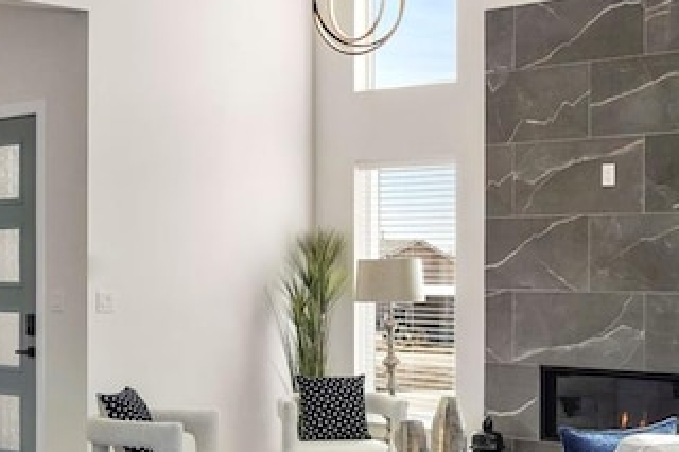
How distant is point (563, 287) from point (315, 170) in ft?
6.81

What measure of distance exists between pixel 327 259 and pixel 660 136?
91.6 inches

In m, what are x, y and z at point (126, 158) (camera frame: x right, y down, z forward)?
(-1.19, -0.38, 7.70)

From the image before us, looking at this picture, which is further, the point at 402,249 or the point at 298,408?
the point at 402,249

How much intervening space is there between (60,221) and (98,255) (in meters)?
0.38

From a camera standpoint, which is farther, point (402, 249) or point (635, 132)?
point (402, 249)

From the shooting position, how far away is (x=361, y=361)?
8.59 meters

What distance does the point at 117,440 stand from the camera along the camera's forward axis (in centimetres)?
602

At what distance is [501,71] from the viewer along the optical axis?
7.65 metres

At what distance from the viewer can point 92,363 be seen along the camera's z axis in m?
7.52

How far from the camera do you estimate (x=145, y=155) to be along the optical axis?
781 cm

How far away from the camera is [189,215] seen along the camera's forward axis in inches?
317

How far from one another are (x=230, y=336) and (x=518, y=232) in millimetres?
1892

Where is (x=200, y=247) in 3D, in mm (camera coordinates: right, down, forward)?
(-819, 125, 8121)

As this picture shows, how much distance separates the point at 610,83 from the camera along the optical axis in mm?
7183

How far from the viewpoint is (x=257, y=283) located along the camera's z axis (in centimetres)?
849

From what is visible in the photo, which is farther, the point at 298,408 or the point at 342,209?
the point at 342,209

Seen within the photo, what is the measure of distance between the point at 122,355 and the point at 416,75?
95.2 inches

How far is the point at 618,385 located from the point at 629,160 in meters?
1.15

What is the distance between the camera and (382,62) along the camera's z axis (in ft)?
28.0

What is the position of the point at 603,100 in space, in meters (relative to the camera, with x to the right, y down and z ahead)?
(1.36, -0.64, 7.21)
